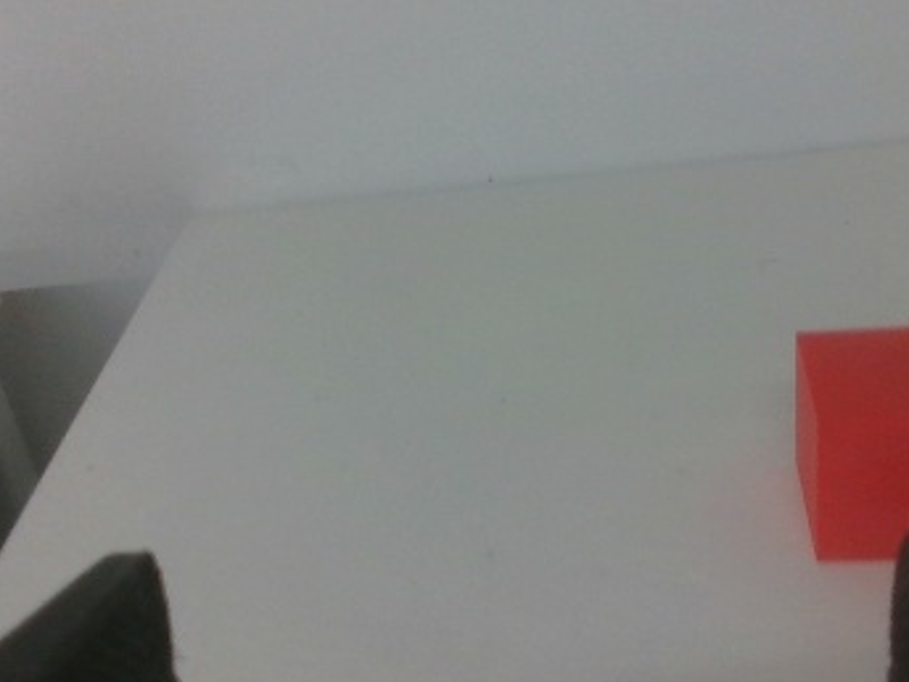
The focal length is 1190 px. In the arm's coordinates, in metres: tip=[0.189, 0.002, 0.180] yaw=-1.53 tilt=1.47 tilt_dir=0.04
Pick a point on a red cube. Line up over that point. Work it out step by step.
Red cube: at (899, 408)
Spot straight below the gripper: below the picture
Error right in the picture ≈ 0.096 m
Error up in the picture ≈ 0.190 m
Picture right, in the arm's axes = (cos(yaw), sin(yaw)) = (cos(-1.53), sin(-1.53)) = (0.041, -0.999)
Picture up, in the arm's axes = (-sin(yaw), cos(yaw)) = (0.999, 0.041)
Move = error right × picture right + error up × picture up = 0.096 × (0.041, -0.999) + 0.190 × (0.999, 0.041) = (0.194, -0.088) m
Goal = tip + move = (0.189, 0.002) + (0.194, -0.088) = (0.383, -0.086) m
Distance to move = √(0.194² + (-0.088)²) = 0.213 m
Lined up to begin with (within 0.02 m)? 0.213 ≥ 0.02, so no
